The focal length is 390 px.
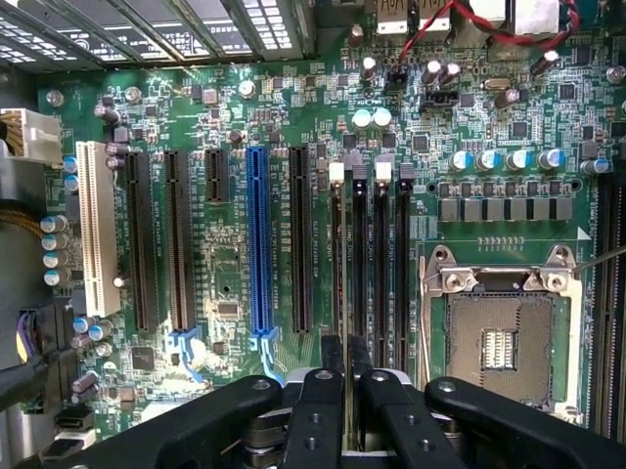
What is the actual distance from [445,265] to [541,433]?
109 mm

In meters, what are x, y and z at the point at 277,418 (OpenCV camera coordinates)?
(-0.009, 0.046, 0.098)

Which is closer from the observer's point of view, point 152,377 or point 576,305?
point 576,305

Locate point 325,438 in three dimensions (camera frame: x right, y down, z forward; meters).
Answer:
(0.003, 0.040, 0.077)

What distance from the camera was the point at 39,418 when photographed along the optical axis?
200 millimetres

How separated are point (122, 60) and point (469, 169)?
0.569ft

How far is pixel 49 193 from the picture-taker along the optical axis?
197mm

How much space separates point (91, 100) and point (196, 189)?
0.070 metres

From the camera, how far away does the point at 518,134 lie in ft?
0.581

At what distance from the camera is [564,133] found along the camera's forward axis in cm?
17.6

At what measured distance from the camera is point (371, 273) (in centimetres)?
18.6

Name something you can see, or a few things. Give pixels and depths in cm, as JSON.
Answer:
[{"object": "blue socket", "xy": [259, 235], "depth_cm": 18.3}, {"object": "processor socket", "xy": [499, 342], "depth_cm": 18.6}, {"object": "ram", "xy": [339, 294], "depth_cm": 18.9}]

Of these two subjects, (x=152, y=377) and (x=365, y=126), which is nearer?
(x=365, y=126)

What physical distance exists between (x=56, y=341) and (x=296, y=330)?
0.121 m

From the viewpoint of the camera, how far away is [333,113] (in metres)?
0.184

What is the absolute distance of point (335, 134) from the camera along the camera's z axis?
0.605 feet

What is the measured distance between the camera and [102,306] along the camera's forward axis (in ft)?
0.608

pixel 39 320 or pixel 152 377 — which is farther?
pixel 152 377
